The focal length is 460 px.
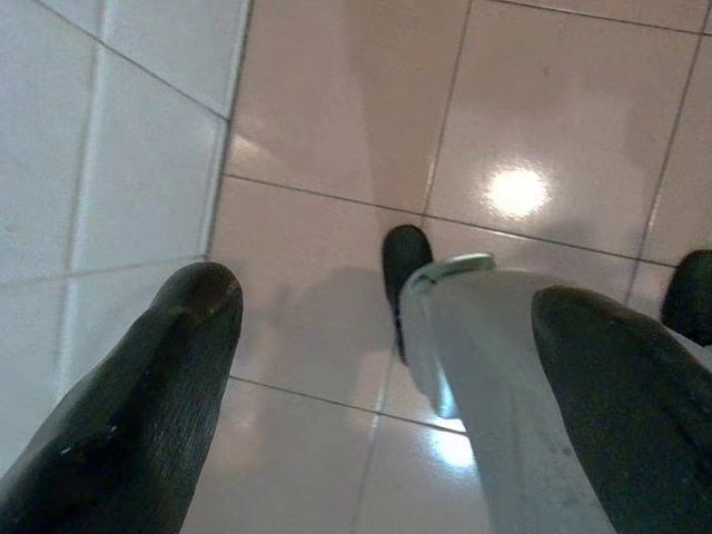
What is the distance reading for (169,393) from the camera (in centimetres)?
6.4

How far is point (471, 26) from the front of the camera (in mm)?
554

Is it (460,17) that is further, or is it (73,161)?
(460,17)

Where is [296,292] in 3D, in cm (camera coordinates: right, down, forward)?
(-8.6, 3.2, 61.5)

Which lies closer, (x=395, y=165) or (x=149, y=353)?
(x=149, y=353)

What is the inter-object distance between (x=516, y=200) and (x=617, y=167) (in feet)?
0.419

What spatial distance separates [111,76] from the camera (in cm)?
35.4

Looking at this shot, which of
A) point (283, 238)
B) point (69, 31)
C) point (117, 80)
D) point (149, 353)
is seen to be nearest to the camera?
point (149, 353)

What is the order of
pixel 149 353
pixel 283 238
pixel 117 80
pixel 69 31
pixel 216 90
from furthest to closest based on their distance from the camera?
pixel 283 238, pixel 216 90, pixel 117 80, pixel 69 31, pixel 149 353

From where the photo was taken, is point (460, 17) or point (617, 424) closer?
point (617, 424)

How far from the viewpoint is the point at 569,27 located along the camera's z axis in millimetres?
543

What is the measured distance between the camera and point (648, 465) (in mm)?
66

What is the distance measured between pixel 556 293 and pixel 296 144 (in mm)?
538

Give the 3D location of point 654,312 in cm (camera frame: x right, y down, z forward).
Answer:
(38.3, 5.6, 57.7)

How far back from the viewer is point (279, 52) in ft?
1.901

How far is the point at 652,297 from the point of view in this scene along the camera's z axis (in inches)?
22.41

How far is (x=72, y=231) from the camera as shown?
355mm

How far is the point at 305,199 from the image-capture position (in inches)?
23.63

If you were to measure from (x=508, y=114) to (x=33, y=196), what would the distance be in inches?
19.89

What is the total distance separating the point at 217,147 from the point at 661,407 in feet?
1.944

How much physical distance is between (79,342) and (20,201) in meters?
0.151

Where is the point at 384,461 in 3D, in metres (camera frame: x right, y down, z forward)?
(0.036, 0.272, 0.635)

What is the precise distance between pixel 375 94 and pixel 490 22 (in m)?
0.165
